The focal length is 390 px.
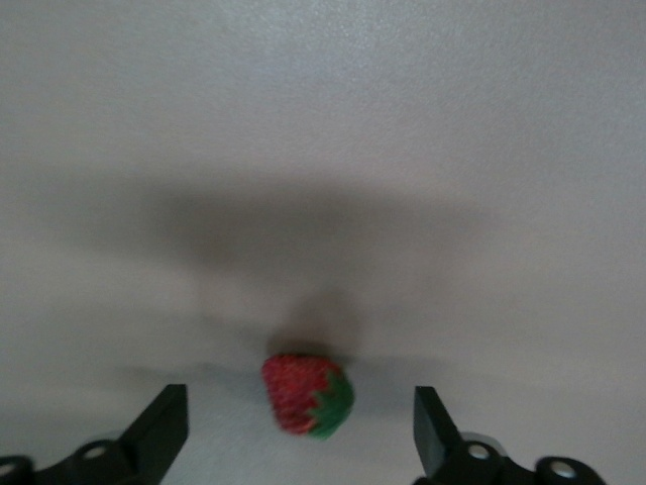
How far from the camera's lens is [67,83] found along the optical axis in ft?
0.416

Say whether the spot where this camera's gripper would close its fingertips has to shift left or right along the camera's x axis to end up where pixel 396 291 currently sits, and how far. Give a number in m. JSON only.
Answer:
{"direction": "right", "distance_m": 0.038}

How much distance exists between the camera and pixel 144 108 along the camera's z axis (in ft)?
0.428

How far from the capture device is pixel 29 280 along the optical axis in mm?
147

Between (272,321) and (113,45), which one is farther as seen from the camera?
(272,321)

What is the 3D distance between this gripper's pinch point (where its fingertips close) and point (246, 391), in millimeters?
24

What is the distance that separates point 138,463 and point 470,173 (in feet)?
0.470

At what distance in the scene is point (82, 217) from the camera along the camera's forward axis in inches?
5.53

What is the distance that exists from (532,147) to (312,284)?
9.6 cm

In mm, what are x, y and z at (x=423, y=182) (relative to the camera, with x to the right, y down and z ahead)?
(36, -24, 143)

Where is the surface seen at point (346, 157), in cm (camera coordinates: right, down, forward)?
(0.7, -3.2, 13.9)

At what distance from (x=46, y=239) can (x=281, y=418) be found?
10.9 centimetres

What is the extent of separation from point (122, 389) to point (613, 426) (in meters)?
0.225

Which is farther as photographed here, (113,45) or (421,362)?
(421,362)

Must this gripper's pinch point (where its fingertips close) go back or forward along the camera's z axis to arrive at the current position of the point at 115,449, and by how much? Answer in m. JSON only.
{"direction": "back", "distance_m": 0.058}

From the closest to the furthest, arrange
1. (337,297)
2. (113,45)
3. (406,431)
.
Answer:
(113,45), (337,297), (406,431)

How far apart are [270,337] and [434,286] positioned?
70 millimetres

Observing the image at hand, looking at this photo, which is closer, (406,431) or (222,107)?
(222,107)

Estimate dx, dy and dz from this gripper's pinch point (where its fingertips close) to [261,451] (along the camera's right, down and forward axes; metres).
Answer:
(-0.019, 0.031, 0.014)

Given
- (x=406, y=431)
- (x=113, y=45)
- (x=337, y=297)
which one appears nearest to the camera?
(x=113, y=45)

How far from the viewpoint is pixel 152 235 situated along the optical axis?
14.4cm

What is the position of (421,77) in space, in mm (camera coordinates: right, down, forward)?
(32, -57, 132)

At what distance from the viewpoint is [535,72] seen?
133 mm

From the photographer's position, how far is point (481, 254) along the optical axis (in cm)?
15.3

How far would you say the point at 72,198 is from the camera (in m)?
0.138

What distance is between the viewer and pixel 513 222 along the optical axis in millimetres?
150

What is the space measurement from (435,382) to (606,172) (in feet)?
0.353
